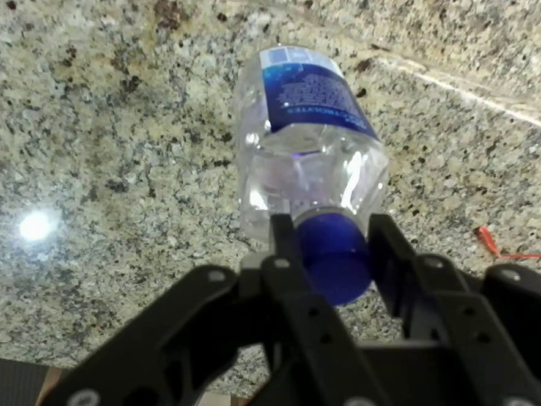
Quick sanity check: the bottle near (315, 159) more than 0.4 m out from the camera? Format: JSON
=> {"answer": false}
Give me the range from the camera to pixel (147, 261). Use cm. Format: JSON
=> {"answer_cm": 47.8}
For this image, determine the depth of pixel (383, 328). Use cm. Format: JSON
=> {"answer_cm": 56.7}
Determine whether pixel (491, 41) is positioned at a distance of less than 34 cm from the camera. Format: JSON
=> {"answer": false}
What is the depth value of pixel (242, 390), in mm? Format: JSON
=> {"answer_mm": 650}
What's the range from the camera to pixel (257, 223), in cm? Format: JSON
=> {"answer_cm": 19.9}
